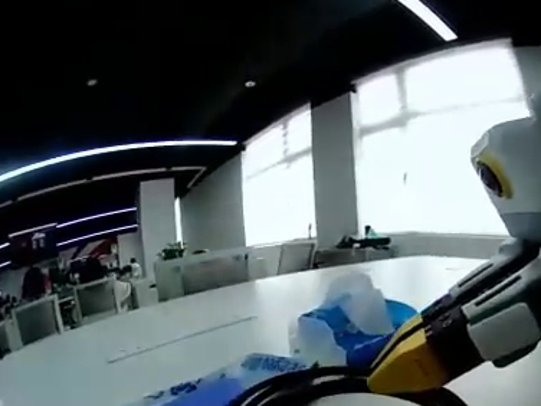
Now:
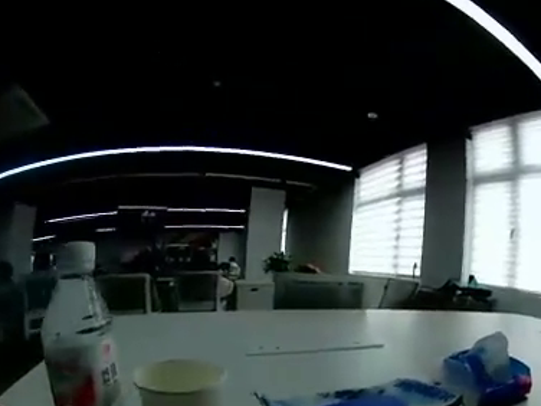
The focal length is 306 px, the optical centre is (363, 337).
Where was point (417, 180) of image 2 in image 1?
[304, 142]
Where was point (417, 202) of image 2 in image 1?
[306, 163]
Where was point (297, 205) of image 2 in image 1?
[186, 190]
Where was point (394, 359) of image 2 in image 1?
[264, 329]
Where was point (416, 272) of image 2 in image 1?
[312, 233]
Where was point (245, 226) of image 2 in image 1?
[138, 224]
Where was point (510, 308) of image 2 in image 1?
[412, 252]
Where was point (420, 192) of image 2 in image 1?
[307, 153]
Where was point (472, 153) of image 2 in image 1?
[358, 106]
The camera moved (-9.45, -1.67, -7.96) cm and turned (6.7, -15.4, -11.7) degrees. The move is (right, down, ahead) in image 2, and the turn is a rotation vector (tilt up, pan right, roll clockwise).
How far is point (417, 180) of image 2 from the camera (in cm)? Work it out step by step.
Same point in image 1: (304, 142)
Lens distortion: too large to triangulate
Depth ≈ 356.6 cm
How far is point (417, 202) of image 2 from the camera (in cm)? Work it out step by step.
Same point in image 1: (306, 163)
Lens distortion: too large to triangulate
Depth ≈ 360.2 cm
